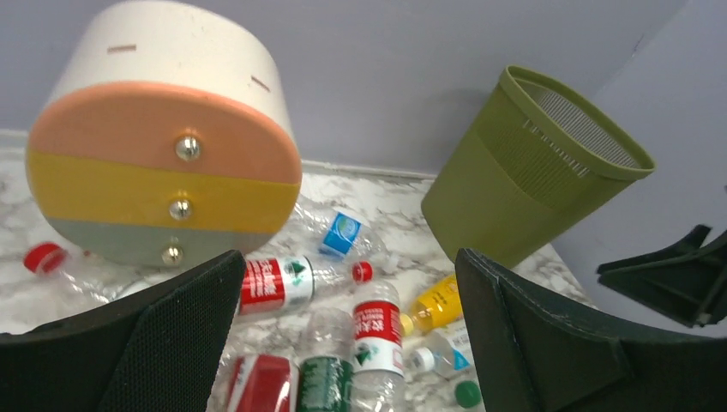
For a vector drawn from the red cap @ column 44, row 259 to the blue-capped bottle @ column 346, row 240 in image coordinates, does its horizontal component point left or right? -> right
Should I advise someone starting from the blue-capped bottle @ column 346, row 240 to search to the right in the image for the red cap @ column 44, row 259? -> no
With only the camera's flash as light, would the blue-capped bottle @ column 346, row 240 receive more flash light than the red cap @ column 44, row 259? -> no
